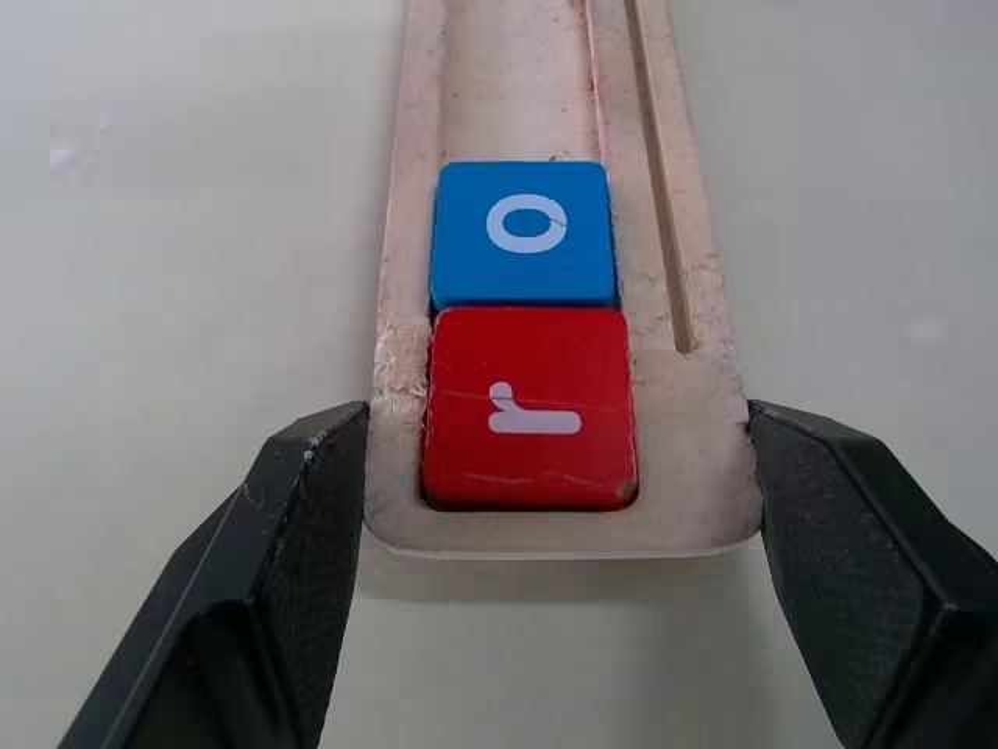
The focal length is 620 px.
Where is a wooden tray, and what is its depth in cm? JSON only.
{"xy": [507, 78], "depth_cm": 13.5}
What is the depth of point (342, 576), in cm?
8.3
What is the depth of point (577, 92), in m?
0.133
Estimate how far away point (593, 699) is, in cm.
9.5
